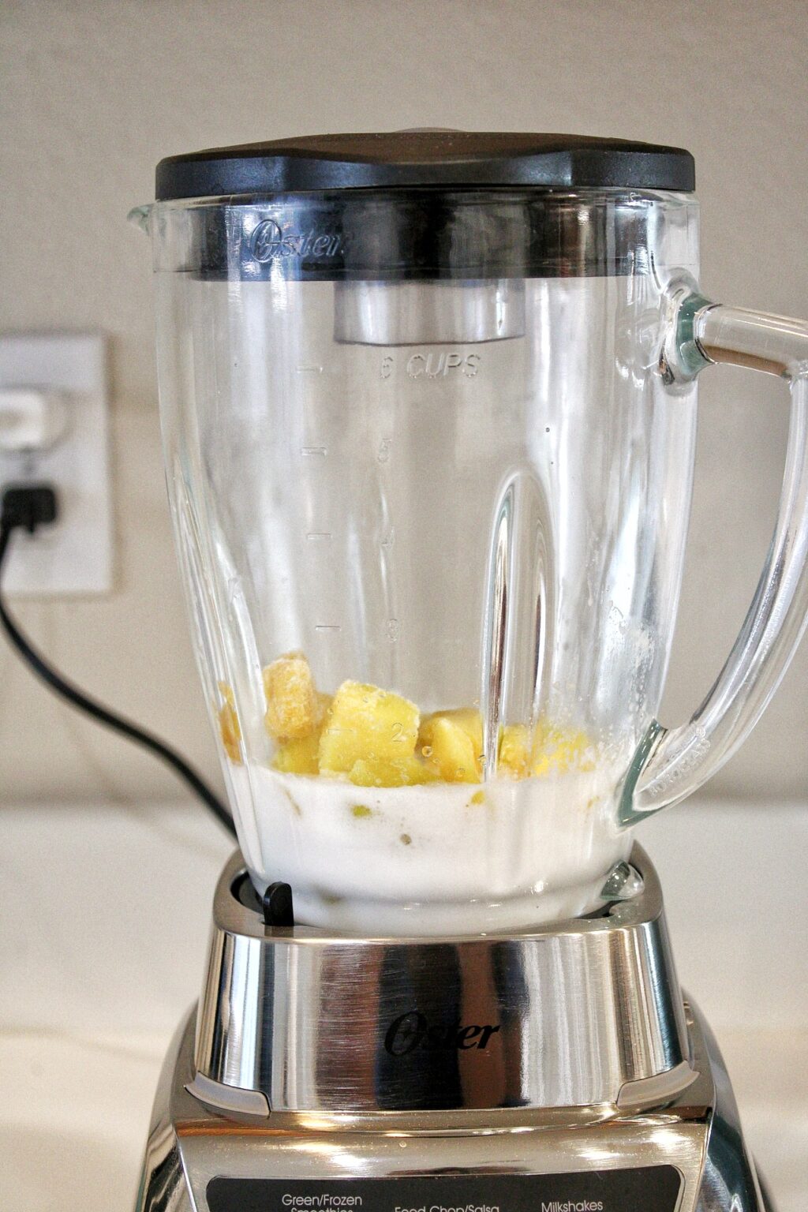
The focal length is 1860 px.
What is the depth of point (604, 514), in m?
0.541
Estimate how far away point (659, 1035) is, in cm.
52.2
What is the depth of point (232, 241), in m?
0.515
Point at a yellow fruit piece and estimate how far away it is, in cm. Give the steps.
Position in the image: (367, 728)
Opposite edges: (320, 746), (417, 709)
Span in pixels = sqrt((417 - 320)^2 + (746 - 709)^2) = 104 px
Real span: about 3.0 cm
Distance from the camera = focal length * real span / span in pixels = 1860 * 3.0 / 104 = 53.7 cm
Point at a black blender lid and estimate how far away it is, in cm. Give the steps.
Position in the image: (424, 162)
Opposite edges: (158, 170), (693, 162)
Span in pixels = sqrt((693 - 158)^2 + (170 - 162)^2) = 535 px
Real span: about 13.8 cm
Distance from the camera = focal length * real span / span in pixels = 1860 * 13.8 / 535 = 48.0 cm
